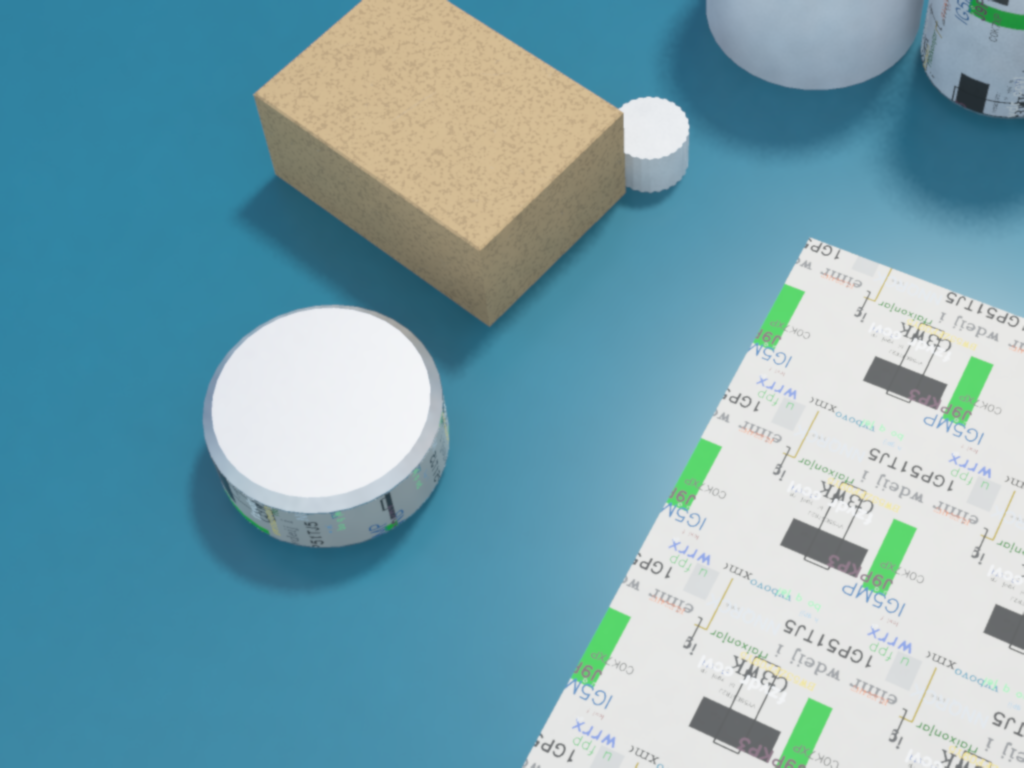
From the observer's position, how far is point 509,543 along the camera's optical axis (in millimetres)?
677

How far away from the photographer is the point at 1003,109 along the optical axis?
2.461ft

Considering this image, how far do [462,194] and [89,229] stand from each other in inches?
6.46

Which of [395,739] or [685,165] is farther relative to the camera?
[685,165]

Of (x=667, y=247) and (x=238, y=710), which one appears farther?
(x=667, y=247)

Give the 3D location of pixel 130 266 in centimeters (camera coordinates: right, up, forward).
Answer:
(-14.9, 4.6, 74.9)

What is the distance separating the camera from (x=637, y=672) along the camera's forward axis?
648 millimetres

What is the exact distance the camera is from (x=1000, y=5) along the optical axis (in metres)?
0.704

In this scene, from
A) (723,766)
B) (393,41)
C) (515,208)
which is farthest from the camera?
(393,41)

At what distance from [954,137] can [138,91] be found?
0.333 m

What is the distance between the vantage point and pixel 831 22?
739 millimetres

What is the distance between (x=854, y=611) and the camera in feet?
2.148

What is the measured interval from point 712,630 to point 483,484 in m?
0.099

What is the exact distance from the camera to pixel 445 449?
686mm

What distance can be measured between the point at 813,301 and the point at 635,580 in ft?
0.438

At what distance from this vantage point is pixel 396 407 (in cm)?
66.8

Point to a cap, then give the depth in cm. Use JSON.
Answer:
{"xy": [654, 144], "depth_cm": 73.7}

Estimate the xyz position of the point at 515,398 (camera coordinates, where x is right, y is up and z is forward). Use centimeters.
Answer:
(0.1, -0.5, 70.7)
